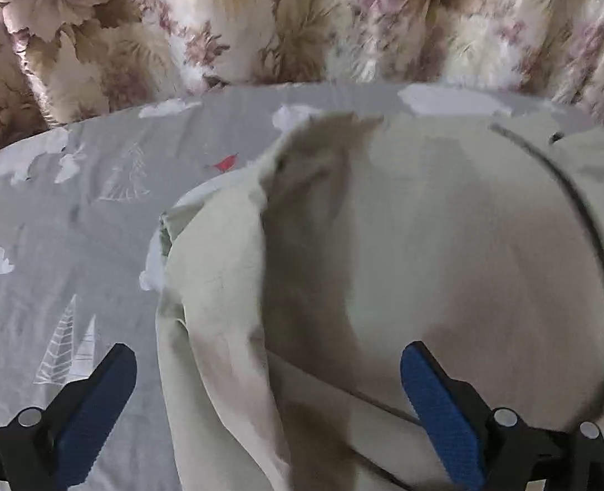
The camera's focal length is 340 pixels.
What's the camera's distance to the spot at pixel (409, 446)? Report lengths in mm. Answer: 122 mm
What's the camera's distance to the spot at pixel (238, 150)? Report lengths in mm. Answer: 323 mm
What's the camera's distance to the grey printed sheet at (44, 242)? Report lengths in mm. Answer: 257 mm
